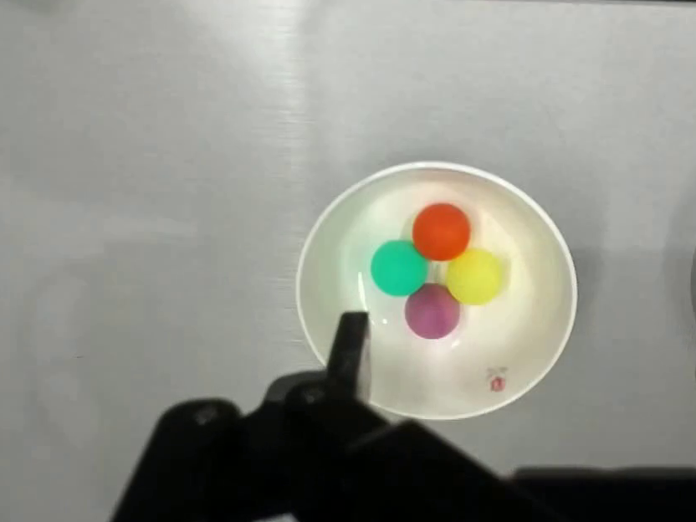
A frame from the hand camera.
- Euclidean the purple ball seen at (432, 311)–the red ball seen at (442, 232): 5.9 centimeters
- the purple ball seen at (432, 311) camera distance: 42.1 centimeters
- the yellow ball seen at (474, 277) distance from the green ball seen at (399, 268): 5.1 centimeters
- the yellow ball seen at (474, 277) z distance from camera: 40.6 centimeters
